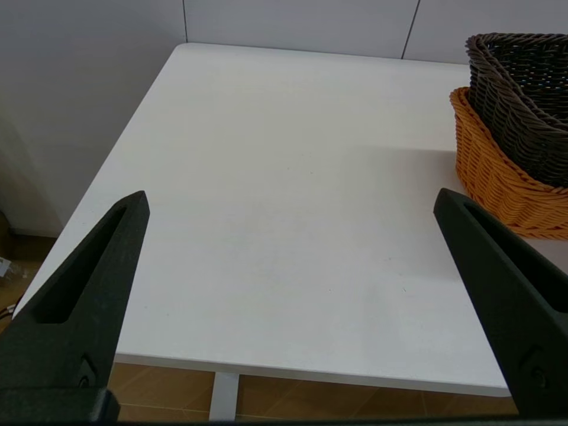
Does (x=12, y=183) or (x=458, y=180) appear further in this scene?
(x=12, y=183)

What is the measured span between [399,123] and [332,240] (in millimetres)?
260

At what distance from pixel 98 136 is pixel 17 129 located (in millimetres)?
203

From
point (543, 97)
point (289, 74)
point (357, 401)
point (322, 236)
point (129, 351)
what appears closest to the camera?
point (129, 351)

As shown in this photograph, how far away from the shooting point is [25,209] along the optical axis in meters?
1.10

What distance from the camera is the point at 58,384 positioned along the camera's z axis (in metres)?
0.06

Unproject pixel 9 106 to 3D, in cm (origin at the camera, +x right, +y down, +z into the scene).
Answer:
(-62.8, -24.3, 84.6)

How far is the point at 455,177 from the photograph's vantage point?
1.554 ft

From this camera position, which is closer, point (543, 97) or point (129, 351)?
point (129, 351)

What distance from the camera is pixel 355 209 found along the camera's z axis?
418 millimetres

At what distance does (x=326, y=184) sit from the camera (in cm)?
44.3

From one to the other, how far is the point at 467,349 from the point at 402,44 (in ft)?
1.89

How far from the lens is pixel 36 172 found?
3.241 ft

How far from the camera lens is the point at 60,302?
7.7 centimetres

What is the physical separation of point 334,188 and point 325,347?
0.639 ft

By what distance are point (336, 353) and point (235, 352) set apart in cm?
7.8

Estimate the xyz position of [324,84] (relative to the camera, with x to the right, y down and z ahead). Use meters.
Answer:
(0.065, -0.206, 0.621)

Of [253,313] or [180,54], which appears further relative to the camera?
[180,54]

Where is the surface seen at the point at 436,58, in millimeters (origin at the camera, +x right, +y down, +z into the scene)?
(284, -287, 721)

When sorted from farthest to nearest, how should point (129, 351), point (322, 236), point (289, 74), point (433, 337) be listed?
point (289, 74) → point (322, 236) → point (433, 337) → point (129, 351)

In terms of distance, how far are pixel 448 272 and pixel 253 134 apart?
0.944 ft

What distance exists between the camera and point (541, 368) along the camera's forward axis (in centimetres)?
7.6

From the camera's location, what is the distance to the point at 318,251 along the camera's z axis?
0.37 metres
